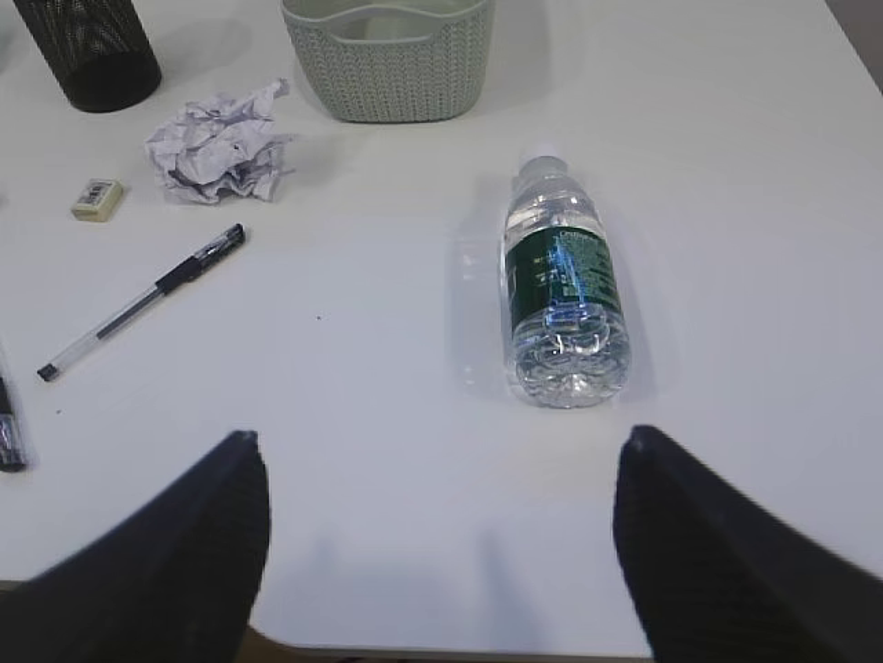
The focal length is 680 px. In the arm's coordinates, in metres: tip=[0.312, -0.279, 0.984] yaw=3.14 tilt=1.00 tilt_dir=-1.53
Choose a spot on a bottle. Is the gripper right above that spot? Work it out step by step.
Bottle: at (558, 296)
Going straight down, the gripper lands at: (462, 626)
Error right in the image ≈ 0.055 m
Error up in the image ≈ 0.144 m
Image right, in the arm's axes = (cos(yaw), sin(yaw)) = (cos(3.14), sin(3.14)) = (-1.000, 0.002)
Image up, in the arm's axes = (-sin(yaw), cos(yaw)) = (-0.002, -1.000)
Move = error right × image right + error up × image up = 0.055 × (-1.000, 0.002) + 0.144 × (-0.002, -1.000) = (-0.055, -0.144) m
Target = tip + move = (0.312, -0.279) + (-0.055, -0.144) = (0.257, -0.423) m
Distance to move = √((-0.055)² + (-0.144)²) = 0.154 m
Lined up (within 0.02 m)? 0.154 ≥ 0.02, so no
